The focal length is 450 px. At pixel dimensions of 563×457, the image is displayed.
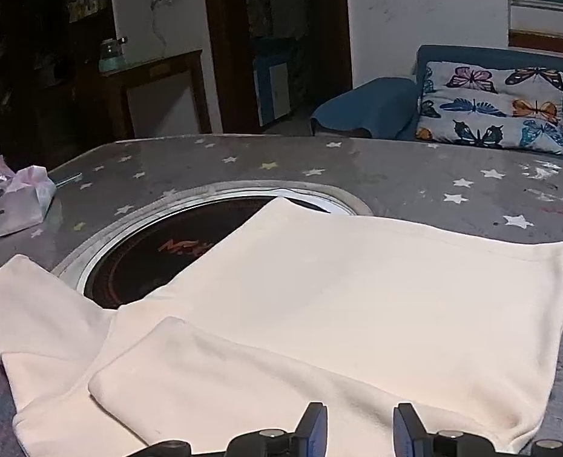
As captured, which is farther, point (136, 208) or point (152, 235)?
point (136, 208)

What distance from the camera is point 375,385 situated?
213 mm

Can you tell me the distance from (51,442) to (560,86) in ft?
6.48

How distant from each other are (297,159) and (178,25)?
239.8cm

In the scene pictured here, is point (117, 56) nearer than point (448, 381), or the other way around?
point (448, 381)

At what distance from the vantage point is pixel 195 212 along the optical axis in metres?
0.49

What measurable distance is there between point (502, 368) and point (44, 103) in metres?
4.03

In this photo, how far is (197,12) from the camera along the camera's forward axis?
2.47 metres

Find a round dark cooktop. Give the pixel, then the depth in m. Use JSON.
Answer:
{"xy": [165, 255], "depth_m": 0.407}

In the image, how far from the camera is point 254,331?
0.901 feet

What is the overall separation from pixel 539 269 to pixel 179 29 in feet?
9.04

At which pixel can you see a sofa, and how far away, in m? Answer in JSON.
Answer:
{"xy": [379, 103], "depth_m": 1.515}

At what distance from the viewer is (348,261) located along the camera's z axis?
33.1 cm

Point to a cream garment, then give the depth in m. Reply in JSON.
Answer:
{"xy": [359, 304], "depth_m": 0.282}

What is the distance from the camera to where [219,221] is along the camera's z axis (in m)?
0.45

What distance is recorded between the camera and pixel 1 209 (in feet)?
1.74

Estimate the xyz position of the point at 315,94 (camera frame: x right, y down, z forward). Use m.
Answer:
(0.260, -1.176, 3.824)

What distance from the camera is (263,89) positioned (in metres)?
3.35

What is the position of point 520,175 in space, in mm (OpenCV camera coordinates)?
(266, -68, 457)

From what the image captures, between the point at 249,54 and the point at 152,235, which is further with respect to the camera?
the point at 249,54
